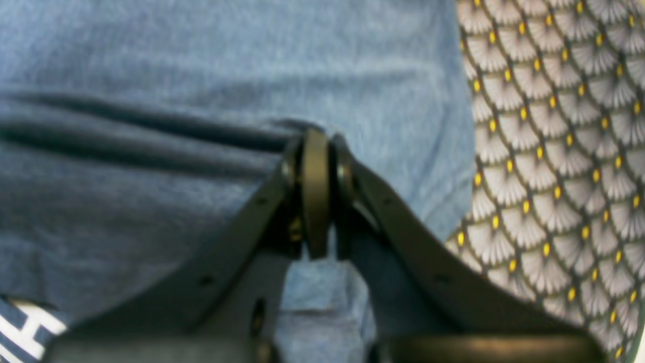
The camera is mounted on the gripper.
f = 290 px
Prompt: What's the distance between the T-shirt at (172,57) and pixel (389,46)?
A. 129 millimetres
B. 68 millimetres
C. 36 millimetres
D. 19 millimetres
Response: A. 129 millimetres

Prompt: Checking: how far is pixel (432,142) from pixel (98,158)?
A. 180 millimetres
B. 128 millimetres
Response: A. 180 millimetres

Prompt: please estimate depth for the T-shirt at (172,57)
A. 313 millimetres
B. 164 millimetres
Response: B. 164 millimetres

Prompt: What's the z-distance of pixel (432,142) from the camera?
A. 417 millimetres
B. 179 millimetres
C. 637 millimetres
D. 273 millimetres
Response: B. 179 millimetres

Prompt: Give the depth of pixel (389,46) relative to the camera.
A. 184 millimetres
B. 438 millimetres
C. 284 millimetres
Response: A. 184 millimetres

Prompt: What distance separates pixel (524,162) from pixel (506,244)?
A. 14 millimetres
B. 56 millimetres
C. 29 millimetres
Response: B. 56 millimetres

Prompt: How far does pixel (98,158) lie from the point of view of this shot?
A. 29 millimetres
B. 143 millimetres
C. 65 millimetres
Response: B. 143 millimetres

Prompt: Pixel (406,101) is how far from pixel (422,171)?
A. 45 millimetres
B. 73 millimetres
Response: A. 45 millimetres

